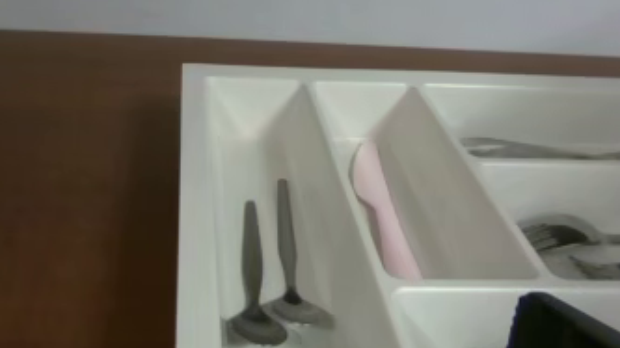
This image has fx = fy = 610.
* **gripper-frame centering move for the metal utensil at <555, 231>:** Right 19.9 cm, then down 15.3 cm
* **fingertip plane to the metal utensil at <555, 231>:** 22.7 cm
